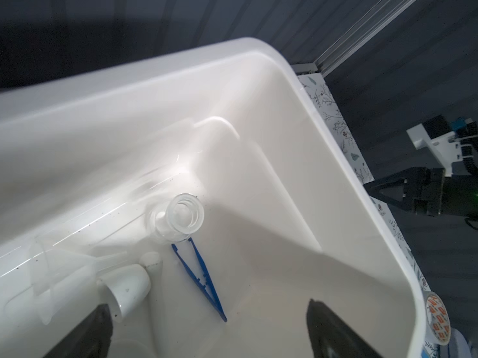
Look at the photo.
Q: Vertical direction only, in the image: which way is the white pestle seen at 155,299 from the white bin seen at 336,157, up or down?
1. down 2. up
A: 1. down
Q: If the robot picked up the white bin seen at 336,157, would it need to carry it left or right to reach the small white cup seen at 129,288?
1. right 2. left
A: 2. left
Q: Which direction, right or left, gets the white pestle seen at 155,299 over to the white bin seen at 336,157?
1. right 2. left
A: 1. right
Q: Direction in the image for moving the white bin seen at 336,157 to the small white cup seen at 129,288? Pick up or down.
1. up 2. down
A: 2. down
